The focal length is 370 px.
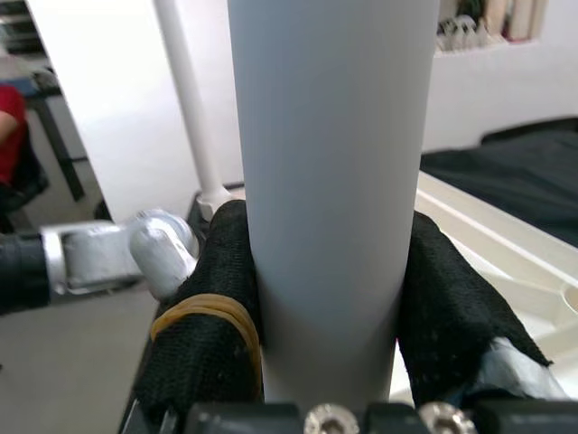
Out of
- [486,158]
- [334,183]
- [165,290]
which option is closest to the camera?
[334,183]

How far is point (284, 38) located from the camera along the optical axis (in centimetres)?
5.4

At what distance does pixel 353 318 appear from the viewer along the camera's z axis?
2.65 inches

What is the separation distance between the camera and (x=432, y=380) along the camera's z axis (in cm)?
6.2

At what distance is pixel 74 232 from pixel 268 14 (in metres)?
0.29

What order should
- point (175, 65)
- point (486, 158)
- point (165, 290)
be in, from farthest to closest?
point (486, 158)
point (175, 65)
point (165, 290)

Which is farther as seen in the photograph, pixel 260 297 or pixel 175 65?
pixel 175 65

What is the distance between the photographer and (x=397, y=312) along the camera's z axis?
0.244ft

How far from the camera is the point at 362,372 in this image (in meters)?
0.08

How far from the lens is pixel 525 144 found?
81.6 centimetres

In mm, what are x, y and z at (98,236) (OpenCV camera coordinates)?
(-149, 19, 293)

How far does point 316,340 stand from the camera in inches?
2.75

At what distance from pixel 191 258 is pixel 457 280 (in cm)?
26.4

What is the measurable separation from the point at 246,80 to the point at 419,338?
0.05m

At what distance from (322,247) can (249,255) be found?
0.02 m

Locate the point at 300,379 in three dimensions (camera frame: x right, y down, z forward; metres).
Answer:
(0.003, 0.035, 0.077)

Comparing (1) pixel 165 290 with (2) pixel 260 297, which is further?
(1) pixel 165 290

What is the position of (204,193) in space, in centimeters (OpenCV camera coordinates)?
(-13.9, -3.3, 62.4)

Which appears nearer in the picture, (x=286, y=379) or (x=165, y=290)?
(x=286, y=379)

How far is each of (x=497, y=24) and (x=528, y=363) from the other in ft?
4.12

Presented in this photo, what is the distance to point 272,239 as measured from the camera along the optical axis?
0.211 feet

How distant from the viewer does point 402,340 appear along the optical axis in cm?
7.6

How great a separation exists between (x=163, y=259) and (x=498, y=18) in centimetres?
116.9
